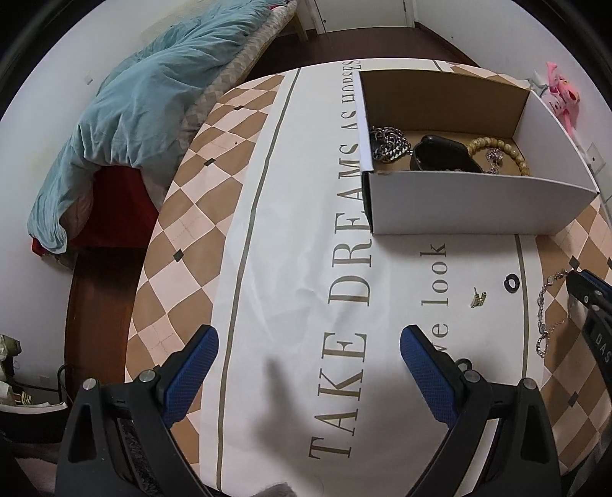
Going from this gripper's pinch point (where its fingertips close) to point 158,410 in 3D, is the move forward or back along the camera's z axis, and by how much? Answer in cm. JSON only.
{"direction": "back", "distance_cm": 8.1}

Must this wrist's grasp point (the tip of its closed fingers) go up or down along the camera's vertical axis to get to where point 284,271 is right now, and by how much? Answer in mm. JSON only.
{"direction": "up", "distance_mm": 26}

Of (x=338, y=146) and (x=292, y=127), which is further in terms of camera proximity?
(x=292, y=127)

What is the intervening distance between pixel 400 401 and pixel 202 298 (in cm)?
17.5

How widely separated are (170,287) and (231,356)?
0.326 ft

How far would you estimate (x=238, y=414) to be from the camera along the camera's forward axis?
14.5 cm

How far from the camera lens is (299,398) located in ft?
0.458

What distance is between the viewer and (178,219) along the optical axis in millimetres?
234

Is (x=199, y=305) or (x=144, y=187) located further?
(x=144, y=187)

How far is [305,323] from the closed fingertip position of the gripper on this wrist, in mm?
28

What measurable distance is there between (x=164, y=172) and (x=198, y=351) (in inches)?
13.60

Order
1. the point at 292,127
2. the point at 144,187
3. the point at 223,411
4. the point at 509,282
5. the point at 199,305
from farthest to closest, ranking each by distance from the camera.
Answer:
the point at 144,187
the point at 292,127
the point at 199,305
the point at 223,411
the point at 509,282

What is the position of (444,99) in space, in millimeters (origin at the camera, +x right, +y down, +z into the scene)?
(122, -143, 146)

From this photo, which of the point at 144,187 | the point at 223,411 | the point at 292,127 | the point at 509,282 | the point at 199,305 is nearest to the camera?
the point at 509,282

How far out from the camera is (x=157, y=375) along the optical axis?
6.4 cm

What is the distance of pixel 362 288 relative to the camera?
15.5cm

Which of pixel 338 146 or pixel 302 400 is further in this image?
pixel 338 146

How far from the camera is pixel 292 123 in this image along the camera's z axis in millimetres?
238

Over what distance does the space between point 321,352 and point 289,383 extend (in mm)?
32

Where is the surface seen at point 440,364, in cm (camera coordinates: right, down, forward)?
(5.2, 4.1, 7.4)

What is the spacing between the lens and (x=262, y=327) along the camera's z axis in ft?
0.540

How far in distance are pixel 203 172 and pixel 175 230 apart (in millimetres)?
78

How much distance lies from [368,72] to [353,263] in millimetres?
157

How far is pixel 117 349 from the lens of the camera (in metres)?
0.750

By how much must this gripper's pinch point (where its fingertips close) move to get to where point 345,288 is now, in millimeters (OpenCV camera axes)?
(26, -15, 28)

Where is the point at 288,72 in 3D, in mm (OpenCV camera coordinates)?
(-33, -314, 301)

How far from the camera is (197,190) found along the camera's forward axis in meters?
0.241
